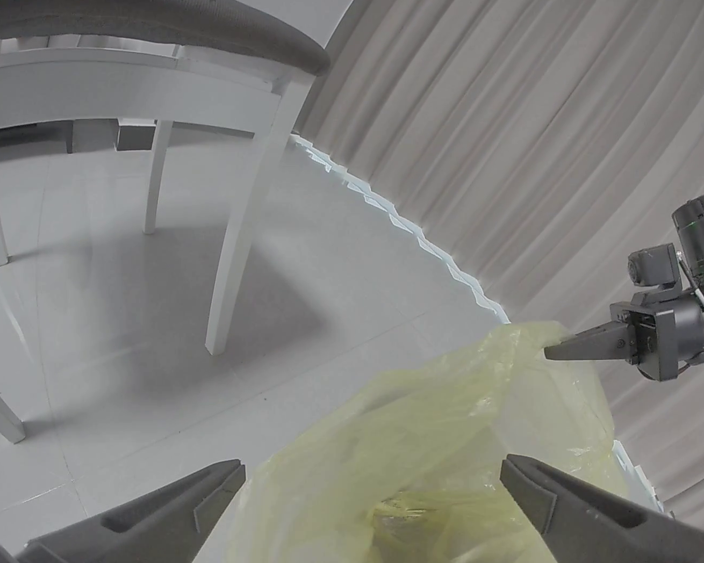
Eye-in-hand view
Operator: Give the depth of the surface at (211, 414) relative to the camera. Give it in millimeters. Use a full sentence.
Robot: Along the camera's viewing axis, the surface at (211, 414) is 357 mm out.
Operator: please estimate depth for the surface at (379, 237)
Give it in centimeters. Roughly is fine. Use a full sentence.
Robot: From the lens, the surface at (379, 237) is about 120 cm away.
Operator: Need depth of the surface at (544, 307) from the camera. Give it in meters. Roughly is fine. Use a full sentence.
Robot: The surface at (544, 307) appears at a camera distance of 1.11 m.
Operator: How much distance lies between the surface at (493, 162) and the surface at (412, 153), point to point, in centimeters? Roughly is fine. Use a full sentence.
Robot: In the real scene, the surface at (493, 162) and the surface at (412, 153) are separated by 45 cm, point to point.
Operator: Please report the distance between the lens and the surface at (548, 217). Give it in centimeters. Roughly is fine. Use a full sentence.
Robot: The distance between the lens and the surface at (548, 217) is 108 cm.
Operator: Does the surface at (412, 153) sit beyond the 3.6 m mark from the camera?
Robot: No.
